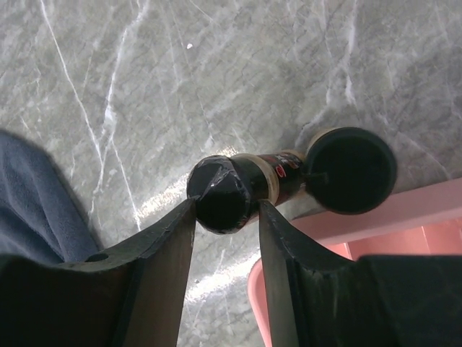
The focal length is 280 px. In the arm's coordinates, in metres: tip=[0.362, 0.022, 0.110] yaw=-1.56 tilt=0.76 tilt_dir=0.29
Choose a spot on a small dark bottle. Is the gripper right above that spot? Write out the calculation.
Small dark bottle: at (227, 186)
Spot straight below the gripper: (226, 207)
Gap right in the image ≈ 0.003 m
Gap up in the image ≈ 0.013 m
Image right, in the arm's axes = (cos(yaw), sin(yaw)) = (cos(-1.56), sin(-1.56)) = (0.011, -1.000)
Image up, in the arm's axes = (-sin(yaw), cos(yaw)) = (1.000, 0.011)
Move = gap right × image right + gap up × image up = 0.003 × (0.011, -1.000) + 0.013 × (1.000, 0.011) = (0.013, -0.003) m
Goal = tip + move = (0.362, 0.022) + (0.013, -0.003) = (0.375, 0.019) m
Distance to move = √(0.013² + (-0.003)²) = 0.013 m
Lined up (within 0.02 m)? 0.013 < 0.02, so yes
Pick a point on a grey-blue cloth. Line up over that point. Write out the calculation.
Grey-blue cloth: at (44, 229)
Spot straight below the gripper: (226, 207)
Gap right in the image ≈ -0.229 m
Gap up in the image ≈ -0.065 m
Image right, in the arm's axes = (cos(yaw), sin(yaw)) = (cos(-1.56), sin(-1.56)) = (0.011, -1.000)
Image up, in the arm's axes = (-sin(yaw), cos(yaw)) = (1.000, 0.011)
Move = gap right × image right + gap up × image up = -0.229 × (0.011, -1.000) + (-0.065) × (1.000, 0.011) = (-0.068, 0.228) m
Goal = tip + move = (0.362, 0.022) + (-0.068, 0.228) = (0.294, 0.250) m
Distance to move = √((-0.068)² + 0.228²) = 0.238 m
Lined up already (within 0.02 m)? 0.238 ≥ 0.02, so no
